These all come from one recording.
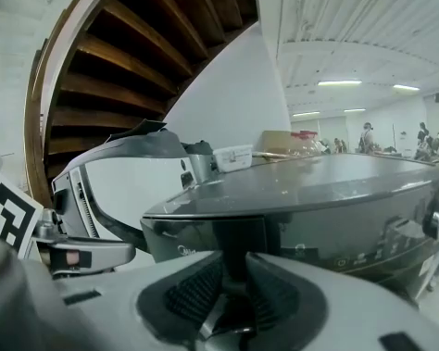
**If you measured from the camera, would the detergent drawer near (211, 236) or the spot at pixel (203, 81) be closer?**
the detergent drawer near (211, 236)

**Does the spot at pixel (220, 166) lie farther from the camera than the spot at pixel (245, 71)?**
no

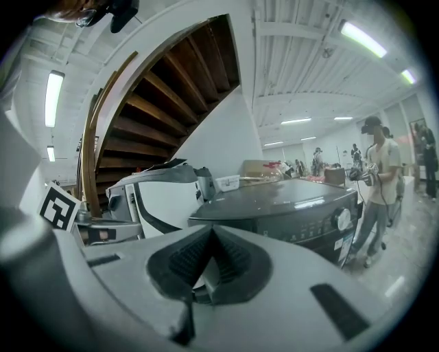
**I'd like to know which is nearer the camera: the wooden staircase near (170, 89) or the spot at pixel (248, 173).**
the wooden staircase near (170, 89)

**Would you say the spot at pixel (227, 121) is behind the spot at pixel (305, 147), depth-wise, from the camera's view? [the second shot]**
no

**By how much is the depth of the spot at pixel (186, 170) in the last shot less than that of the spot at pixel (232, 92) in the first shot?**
0.772 metres

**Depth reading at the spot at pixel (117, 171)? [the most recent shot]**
approximately 1.250 metres

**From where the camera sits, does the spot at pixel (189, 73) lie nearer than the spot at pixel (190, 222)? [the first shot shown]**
no

